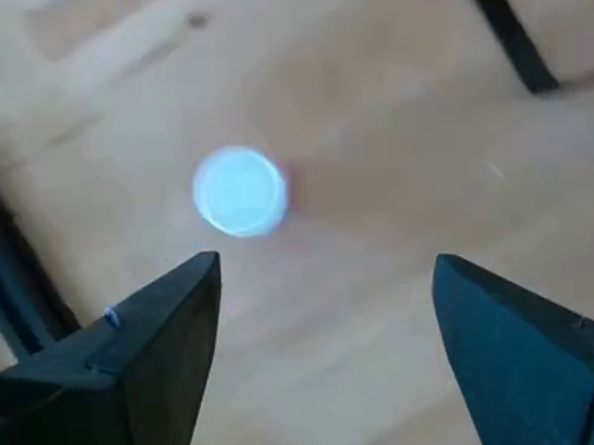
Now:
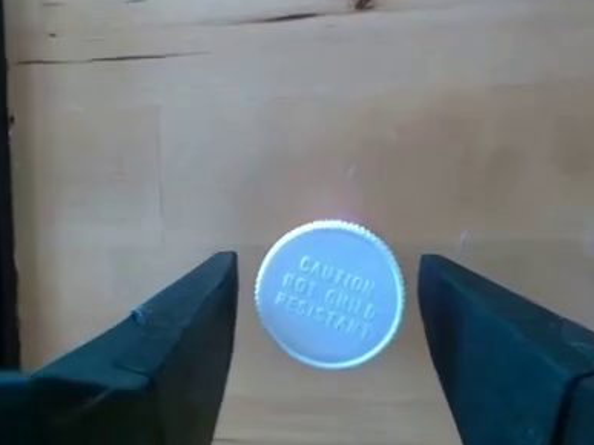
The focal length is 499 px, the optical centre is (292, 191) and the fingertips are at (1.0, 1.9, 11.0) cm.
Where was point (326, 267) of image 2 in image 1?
[234, 183]
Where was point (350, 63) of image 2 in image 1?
[211, 63]
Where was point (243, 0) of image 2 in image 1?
[124, 57]
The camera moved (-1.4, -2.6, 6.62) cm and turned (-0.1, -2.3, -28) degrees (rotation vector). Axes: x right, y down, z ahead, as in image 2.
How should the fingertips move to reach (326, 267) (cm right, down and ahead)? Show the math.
In image 1: (234, 183)
Lens distortion: small
Without the rotation = (234, 183) rotated by (0.1, 2.3, 28) degrees = (264, 161)
Parallax in y = 161 - 267 = -106 px
Pixels from centre = 161 - 191 = -30 px
Depth = (focal length * move down - pixels from centre * move ahead) / parallax = (499 * (-2.6) - (-30) * 6.62) / (-106) = (-1297.4 - (-198.6)) / (-106) = -1098.8 / (-106) = 10.4 cm
Right of the camera = (x - centre x) * depth / focal length = (326 - 292) * 10.4 / 499 = 0.7 cm
Down from the camera = (y - centre y) * depth / focal length = (267 - 191) * 10.4 / 499 = 1.6 cm
From the fingertips = (right, down, depth) - fingertips = (0.7, 1.6, 10.4) - (1.0, 1.9, 11.0) = (-0.3, -0.3, -0.6) cm
Between the fingers? yes
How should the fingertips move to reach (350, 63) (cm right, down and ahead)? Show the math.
In image 1: (211, 63)
Lens distortion: small
Without the rotation = (211, 63) rotated by (0.1, 2.3, 28) degrees = (300, 44)
Parallax in x = 300 - 350 = -50 px
Pixels from centre = 300 - 292 = 8 px
Depth = (focal length * move right - pixels from centre * move ahead) / parallax = (499 * (-1.4) - 8 * 6.62) / (-50) = (-698.6 - 52.96) / (-50) = -751.56 / (-50) = 15.0 cm
Right of the camera = (x - centre x) * depth / focal length = (350 - 292) * 15.0 / 499 = 1.7 cm
Down from the camera = (y - centre y) * depth / focal length = (63 - 191) * 15.0 / 499 = -3.8 cm
From the fingertips = (right, down, depth) - fingertips = (1.7, -3.8, 15.0) - (1.0, 1.9, 11.0) = (0.7, -5.7, 4.0) cm
Between the fingers? no
